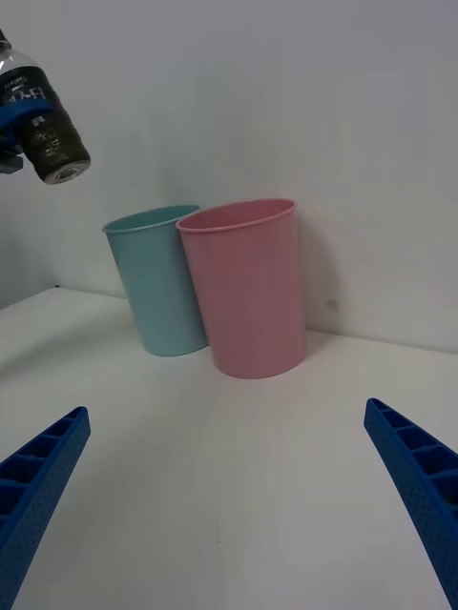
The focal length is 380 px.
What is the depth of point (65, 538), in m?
0.352
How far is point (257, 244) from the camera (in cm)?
44.6
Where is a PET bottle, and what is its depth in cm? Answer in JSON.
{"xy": [44, 123], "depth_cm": 35.9}
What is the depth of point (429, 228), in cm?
45.9
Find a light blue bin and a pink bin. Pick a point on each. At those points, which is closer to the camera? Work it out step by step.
Light blue bin: pixel (158, 280), depth ≈ 56.9 cm
Pink bin: pixel (250, 286), depth ≈ 46.9 cm
Comparison: 46.9 < 56.9
Closer: pink bin
